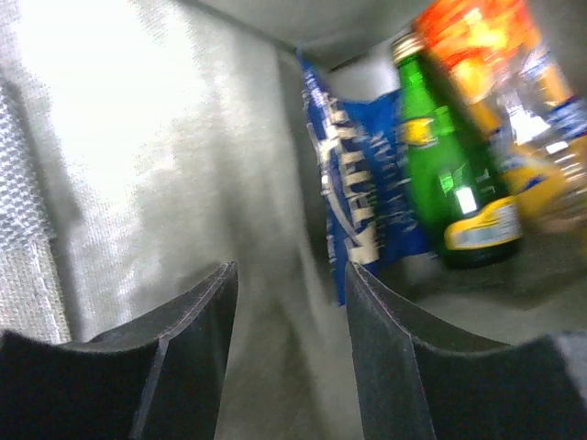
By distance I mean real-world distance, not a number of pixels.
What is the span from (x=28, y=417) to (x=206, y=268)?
0.12 m

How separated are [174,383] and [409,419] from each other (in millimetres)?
46

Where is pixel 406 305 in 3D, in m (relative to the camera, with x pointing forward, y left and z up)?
(0.097, -0.030, -0.022)

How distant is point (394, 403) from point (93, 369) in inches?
2.29

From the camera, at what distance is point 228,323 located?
0.416 feet

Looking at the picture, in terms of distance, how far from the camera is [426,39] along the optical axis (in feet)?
0.60

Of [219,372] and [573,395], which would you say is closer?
[573,395]

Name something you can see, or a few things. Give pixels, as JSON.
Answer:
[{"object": "green bottle", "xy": [450, 174]}, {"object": "blue snack packet", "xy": [367, 202]}, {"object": "orange bottle", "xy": [477, 47]}]

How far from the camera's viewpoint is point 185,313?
90 millimetres

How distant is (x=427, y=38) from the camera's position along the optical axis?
0.18 meters

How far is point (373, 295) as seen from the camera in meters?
0.10

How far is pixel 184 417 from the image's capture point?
79mm

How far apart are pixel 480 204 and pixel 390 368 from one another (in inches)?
4.94

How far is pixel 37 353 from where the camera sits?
39 mm

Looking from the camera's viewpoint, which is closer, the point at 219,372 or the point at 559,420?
the point at 559,420

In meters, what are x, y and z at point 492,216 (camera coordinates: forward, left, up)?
(0.172, -0.096, 0.003)

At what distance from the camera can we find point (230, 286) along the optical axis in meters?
0.13

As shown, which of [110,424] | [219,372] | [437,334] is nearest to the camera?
[110,424]
